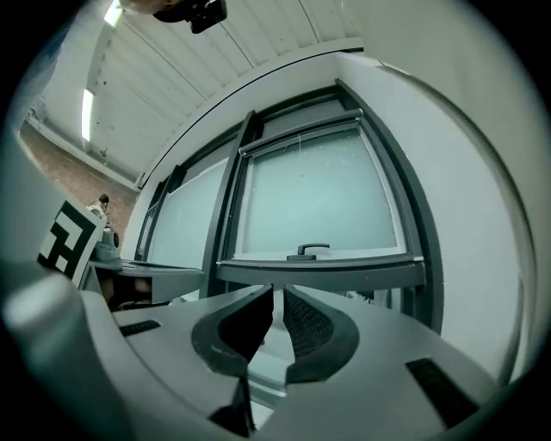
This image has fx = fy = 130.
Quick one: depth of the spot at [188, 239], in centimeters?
Approximately 93.5 centimeters.
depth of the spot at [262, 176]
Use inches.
I'd estimate 32.0 inches.
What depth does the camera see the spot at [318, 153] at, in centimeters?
Looks like 67.7 centimeters.
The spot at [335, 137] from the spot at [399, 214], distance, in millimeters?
It comes to 575 millimeters.
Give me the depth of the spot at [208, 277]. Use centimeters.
Maybe 55.7 centimeters.
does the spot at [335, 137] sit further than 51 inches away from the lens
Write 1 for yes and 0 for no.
0
